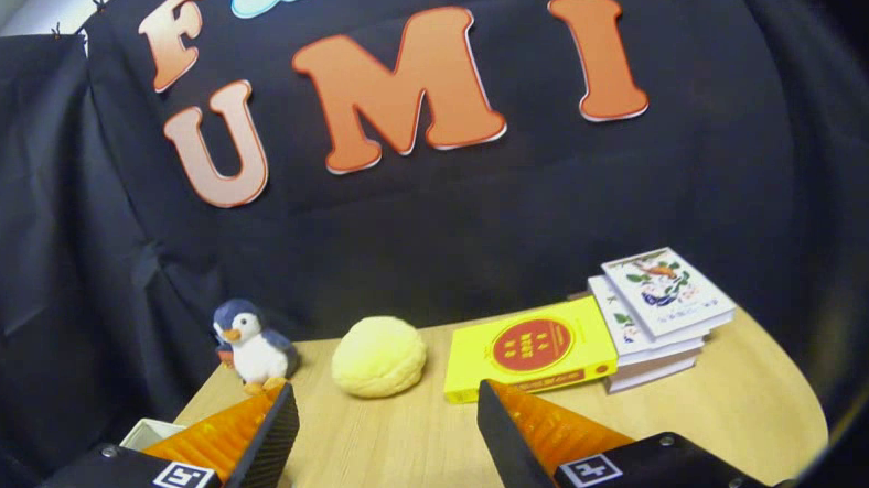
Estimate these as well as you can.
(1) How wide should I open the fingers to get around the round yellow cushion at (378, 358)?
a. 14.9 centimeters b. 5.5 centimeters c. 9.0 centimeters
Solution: a
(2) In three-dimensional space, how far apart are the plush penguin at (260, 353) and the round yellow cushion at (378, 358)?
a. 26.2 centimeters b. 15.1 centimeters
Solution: a
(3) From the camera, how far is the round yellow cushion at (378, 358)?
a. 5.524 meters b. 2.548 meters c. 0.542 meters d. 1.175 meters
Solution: c
